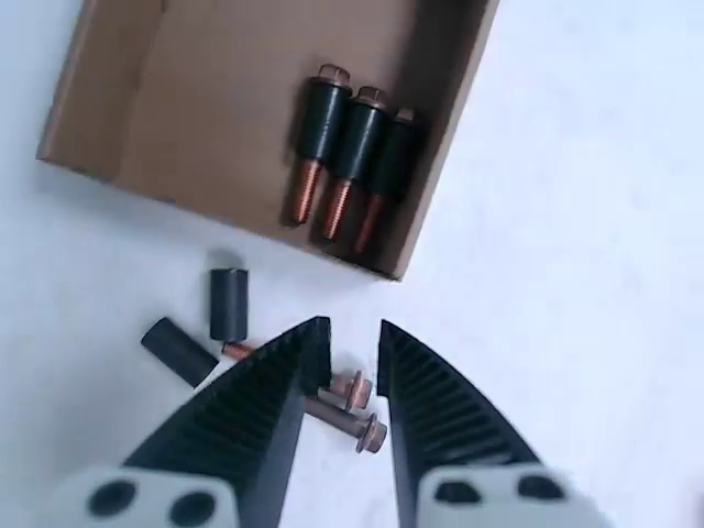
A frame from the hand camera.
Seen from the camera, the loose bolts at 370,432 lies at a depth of 23.0 cm.
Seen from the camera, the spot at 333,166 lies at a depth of 23.6 cm.
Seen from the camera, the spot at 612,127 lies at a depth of 24.9 cm.
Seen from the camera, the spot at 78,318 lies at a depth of 24.1 cm.
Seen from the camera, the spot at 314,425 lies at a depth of 24.6 cm.
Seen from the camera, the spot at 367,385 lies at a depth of 23.5 cm.
